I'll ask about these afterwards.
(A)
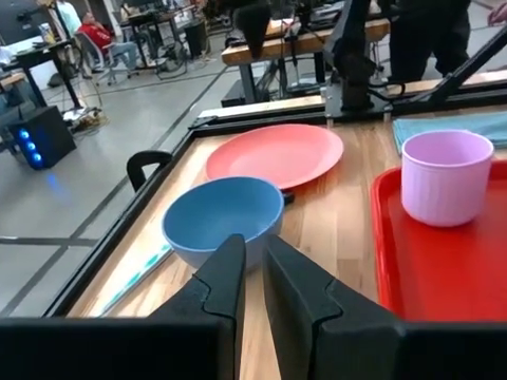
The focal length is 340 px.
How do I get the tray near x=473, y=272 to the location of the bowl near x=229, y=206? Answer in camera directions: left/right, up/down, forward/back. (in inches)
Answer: left by 9.6 inches, then up by 2.4 inches, then forward by 5.7 inches
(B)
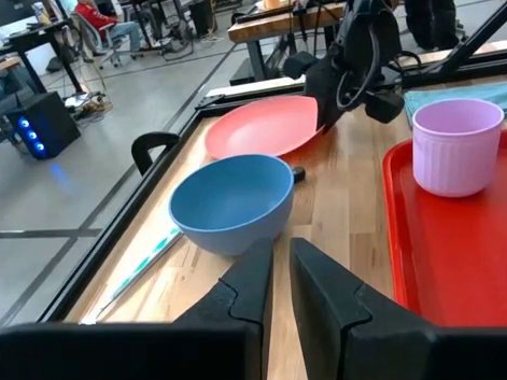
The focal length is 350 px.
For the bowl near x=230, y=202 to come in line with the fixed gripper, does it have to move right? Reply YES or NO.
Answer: YES
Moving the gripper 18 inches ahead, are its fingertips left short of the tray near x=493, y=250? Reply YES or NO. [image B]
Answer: NO
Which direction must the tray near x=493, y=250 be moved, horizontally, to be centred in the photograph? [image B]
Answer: left
